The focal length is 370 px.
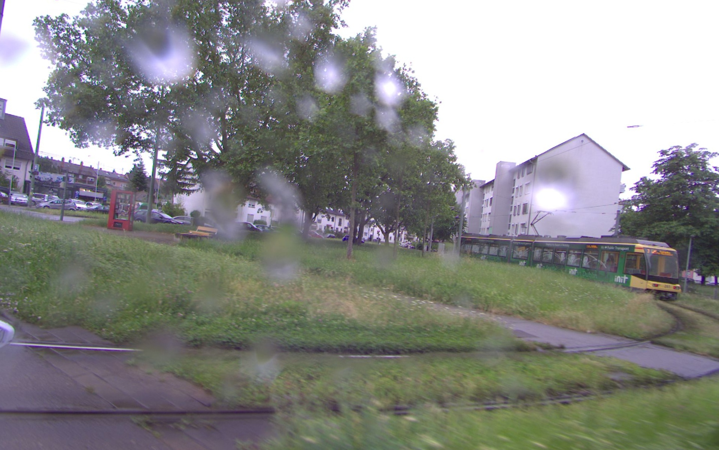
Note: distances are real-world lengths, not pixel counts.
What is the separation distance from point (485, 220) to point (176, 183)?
55.3 meters

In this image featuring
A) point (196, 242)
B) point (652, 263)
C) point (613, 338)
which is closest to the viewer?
point (613, 338)

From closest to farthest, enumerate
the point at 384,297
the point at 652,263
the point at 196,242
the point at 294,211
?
1. the point at 384,297
2. the point at 196,242
3. the point at 652,263
4. the point at 294,211

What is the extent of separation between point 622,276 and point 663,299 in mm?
2197

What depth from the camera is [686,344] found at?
7.92 m

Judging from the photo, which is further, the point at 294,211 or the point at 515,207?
the point at 515,207

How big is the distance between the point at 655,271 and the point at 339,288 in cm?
2102

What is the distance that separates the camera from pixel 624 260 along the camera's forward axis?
2176 centimetres

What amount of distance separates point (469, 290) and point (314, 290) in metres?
5.06

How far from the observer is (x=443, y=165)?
25.8m

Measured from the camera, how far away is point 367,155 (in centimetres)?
1513

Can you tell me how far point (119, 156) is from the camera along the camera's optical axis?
24907 mm

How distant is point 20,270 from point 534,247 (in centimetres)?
3385

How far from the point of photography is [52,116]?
19.0 m

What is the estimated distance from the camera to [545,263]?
30261 mm

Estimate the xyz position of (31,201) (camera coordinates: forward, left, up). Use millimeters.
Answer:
(43973, 39246, 3782)

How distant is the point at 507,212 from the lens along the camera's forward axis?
186 ft

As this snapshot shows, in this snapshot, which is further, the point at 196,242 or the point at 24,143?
the point at 24,143

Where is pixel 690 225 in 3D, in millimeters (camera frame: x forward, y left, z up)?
(30264, -27001, 713)

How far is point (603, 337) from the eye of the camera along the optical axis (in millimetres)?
8004

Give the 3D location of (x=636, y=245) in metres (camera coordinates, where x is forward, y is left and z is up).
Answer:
(21.16, -15.76, -0.58)

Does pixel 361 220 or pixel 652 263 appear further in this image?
pixel 361 220

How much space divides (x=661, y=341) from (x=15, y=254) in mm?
12952
